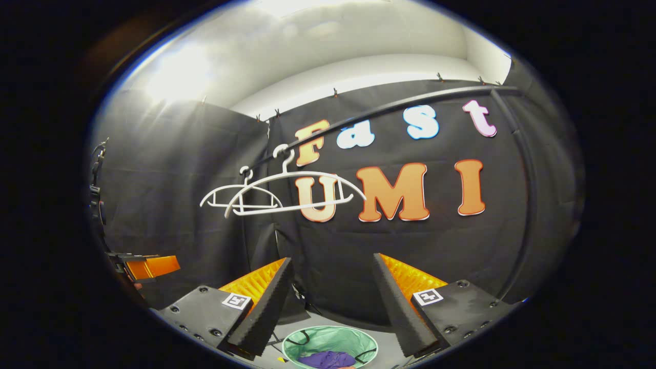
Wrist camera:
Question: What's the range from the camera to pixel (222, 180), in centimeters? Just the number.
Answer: 106.5

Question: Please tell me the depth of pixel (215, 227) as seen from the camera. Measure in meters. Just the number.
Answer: 0.943

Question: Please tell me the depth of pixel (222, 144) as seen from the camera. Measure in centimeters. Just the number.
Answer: 110.5

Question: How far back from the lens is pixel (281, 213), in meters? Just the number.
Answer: 1.257

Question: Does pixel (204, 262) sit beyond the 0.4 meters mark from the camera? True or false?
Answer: true

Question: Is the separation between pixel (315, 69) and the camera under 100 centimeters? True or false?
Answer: false

